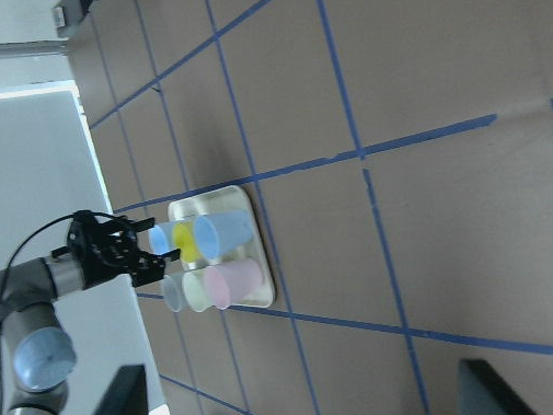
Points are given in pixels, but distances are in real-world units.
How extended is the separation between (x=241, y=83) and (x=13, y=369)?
0.518 metres

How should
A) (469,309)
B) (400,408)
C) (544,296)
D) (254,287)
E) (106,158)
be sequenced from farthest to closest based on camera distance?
(106,158) > (254,287) > (400,408) > (469,309) > (544,296)

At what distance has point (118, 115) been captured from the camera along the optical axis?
3.959 feet

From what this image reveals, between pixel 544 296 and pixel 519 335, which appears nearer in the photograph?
pixel 544 296

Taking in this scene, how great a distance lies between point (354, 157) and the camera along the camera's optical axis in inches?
25.71

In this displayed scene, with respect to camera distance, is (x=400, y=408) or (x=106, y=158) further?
(x=106, y=158)

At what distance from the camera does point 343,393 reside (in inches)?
31.85

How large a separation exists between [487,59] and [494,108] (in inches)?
1.88

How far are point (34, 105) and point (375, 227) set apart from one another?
2.037 m

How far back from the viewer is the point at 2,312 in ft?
2.275

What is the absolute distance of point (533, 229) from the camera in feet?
1.633

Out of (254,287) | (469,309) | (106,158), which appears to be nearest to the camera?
(469,309)

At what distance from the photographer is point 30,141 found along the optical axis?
86.64 inches

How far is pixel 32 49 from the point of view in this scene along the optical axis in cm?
130.1

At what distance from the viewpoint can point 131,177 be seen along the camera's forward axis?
1245 millimetres

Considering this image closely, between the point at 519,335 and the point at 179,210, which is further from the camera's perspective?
the point at 179,210

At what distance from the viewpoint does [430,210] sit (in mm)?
585

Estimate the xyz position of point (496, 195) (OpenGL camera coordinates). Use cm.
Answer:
(22.3, 1.2, -51.8)

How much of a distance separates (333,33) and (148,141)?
0.611 metres

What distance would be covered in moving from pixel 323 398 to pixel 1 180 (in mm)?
1833

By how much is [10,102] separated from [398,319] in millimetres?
2088

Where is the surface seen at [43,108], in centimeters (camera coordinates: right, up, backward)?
(-105.3, 44.5, -224.6)

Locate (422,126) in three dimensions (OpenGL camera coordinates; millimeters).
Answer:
(161, 90, -562)
